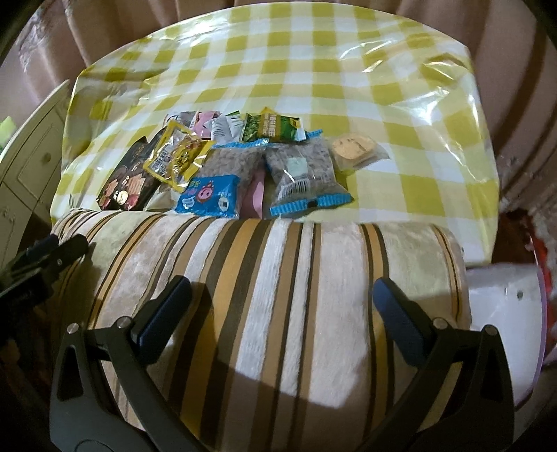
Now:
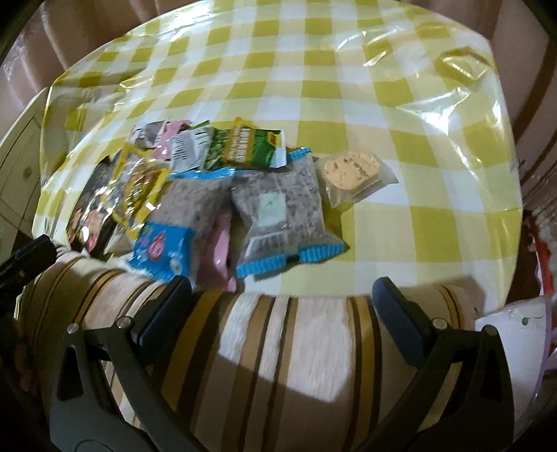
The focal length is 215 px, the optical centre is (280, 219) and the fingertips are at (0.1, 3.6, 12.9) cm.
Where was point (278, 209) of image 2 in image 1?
[302, 166]
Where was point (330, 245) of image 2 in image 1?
[339, 194]
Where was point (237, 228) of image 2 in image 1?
[268, 185]
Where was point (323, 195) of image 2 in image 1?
[333, 160]
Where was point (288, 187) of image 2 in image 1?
[307, 154]
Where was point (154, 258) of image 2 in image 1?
[203, 200]
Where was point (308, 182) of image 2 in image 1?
[322, 150]
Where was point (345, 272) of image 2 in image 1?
[352, 214]
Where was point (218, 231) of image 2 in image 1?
[255, 183]
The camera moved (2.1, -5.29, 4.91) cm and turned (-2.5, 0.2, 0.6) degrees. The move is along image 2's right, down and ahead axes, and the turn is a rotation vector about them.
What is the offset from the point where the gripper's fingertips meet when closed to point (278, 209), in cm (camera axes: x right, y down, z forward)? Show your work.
Same point in image 1: (302, 166)
Lens distortion: small
With the camera's turn undone = (302, 166) rotated by (2.5, -0.2, -0.6) degrees = (301, 156)
Shift in y = 156 - 209 = -53 px
Pixels from centre = 156 - 219 = -63 px
Depth = (focal length × move down - pixels from centre × move ahead) / shift = (215 × (-5.29) - (-63) × 4.91) / (-53) = (-1137.35 - (-309.33)) / (-53) = -828.02 / (-53) = 15.6 cm
Right of the camera = (x - centre x) × depth / focal length = (278 - 280) × 15.6 / 215 = -0.1 cm
Down from the camera = (y - centre y) × depth / focal length = (209 - 219) × 15.6 / 215 = -0.7 cm
Offset = (right, down, depth) - fingertips = (-0.1, -0.7, 15.6) - (0.1, 3.6, 12.9) = (-0.2, -4.3, 2.7) cm
Between the fingers? no
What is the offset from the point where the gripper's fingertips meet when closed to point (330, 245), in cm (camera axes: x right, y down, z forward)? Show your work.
Same point in image 1: (339, 194)
Lens distortion: small
With the camera's turn undone = (339, 194) rotated by (2.5, -0.2, -0.6) degrees = (338, 184)
Shift in y = 184 - 245 = -61 px
Pixels from centre = 184 - 219 = -35 px
Depth = (focal length × move down - pixels from centre × move ahead) / shift = (215 × (-5.29) - (-35) × 4.91) / (-61) = (-1137.35 - (-171.85)) / (-61) = -965.5 / (-61) = 15.8 cm
Right of the camera = (x - centre x) × depth / focal length = (330 - 280) × 15.8 / 215 = 3.7 cm
Down from the camera = (y - centre y) × depth / focal length = (245 - 219) × 15.8 / 215 = 1.9 cm
Offset = (right, down, depth) - fingertips = (3.7, 1.9, 15.8) - (0.1, 3.6, 12.9) = (3.6, -1.7, 2.9) cm
Between the fingers? no
